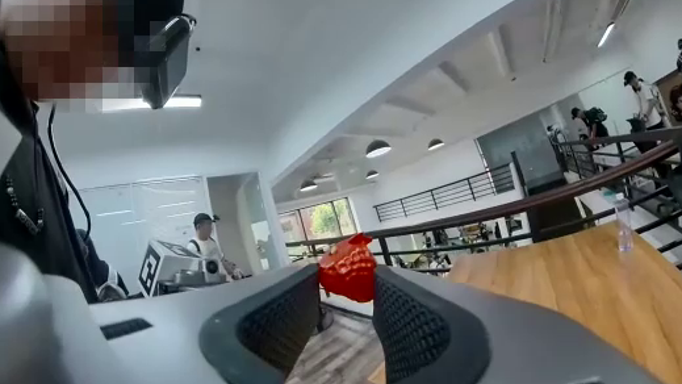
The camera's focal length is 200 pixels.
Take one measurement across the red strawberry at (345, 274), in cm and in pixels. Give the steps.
Real span ~ 3.2 cm
Edge pixels: (344, 296), (349, 238)
Span in pixels = sqrt((349 - 344)**2 + (296 - 238)**2) = 58 px
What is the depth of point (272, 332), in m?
0.065
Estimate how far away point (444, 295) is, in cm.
6.7
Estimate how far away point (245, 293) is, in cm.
6.6
